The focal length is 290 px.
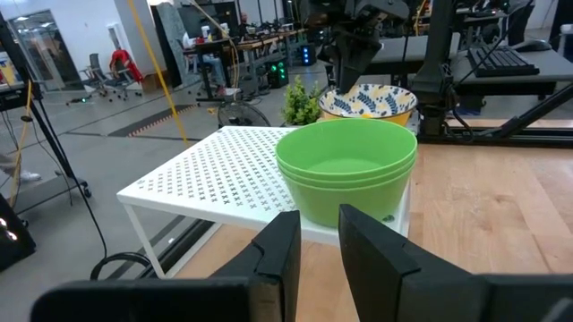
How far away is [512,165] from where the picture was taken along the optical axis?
57.5cm

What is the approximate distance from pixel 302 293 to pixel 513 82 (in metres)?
0.921

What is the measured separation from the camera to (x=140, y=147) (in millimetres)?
3439

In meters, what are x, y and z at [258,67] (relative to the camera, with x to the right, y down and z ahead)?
(-0.510, -1.601, 4.812)

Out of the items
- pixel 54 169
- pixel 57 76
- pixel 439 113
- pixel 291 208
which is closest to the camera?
pixel 291 208

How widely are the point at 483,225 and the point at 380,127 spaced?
11.47 inches

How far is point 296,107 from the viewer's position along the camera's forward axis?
0.739 metres

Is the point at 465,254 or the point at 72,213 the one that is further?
the point at 72,213

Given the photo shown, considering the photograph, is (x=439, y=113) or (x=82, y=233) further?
(x=82, y=233)

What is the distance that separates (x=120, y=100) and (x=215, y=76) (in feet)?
7.188

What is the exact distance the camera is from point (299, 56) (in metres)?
5.573

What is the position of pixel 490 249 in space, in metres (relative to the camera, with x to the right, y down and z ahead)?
(0.281, 0.121, 0.400)

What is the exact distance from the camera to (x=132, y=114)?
4665mm

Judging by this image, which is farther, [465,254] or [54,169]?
[54,169]

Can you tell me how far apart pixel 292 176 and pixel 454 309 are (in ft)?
0.613

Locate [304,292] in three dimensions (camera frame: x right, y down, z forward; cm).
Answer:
(2.1, 17.0, 38.0)

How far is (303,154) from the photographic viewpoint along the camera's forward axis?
0.983 feet

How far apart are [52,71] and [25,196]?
384.8cm

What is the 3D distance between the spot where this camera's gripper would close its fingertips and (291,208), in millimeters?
172

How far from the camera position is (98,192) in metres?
2.540

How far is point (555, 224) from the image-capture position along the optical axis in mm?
425

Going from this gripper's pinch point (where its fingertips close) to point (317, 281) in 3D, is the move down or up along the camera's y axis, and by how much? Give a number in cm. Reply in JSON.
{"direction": "down", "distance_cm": 14.1}

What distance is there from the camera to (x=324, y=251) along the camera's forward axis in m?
0.441

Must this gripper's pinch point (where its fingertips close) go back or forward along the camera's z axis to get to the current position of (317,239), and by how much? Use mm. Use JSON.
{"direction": "forward", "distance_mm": 144}

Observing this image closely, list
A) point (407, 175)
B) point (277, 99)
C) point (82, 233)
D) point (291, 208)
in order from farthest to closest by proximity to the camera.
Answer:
point (277, 99) → point (82, 233) → point (291, 208) → point (407, 175)

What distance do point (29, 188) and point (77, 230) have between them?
1.026m

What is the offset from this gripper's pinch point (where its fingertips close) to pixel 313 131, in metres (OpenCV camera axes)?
(0.016, -0.054, 0.198)
